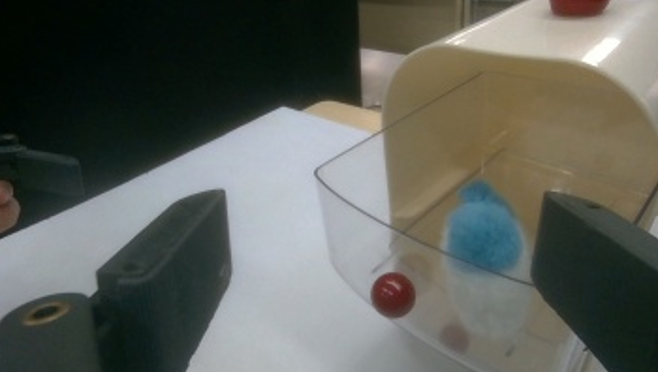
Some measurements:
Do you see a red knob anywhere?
yep
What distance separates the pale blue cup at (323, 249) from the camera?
not visible
